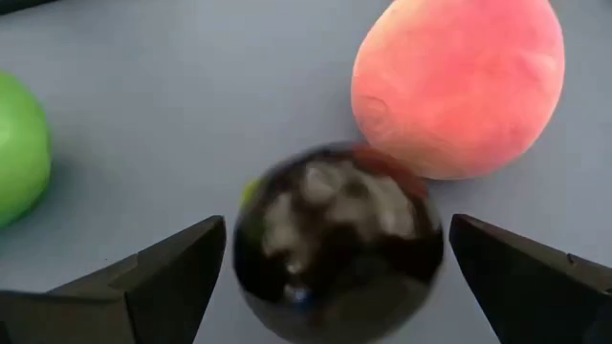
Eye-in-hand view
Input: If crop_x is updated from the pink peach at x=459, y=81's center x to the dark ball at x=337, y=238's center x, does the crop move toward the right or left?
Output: left
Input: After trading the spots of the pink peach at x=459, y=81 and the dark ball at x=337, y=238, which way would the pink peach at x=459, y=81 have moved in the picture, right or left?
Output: left
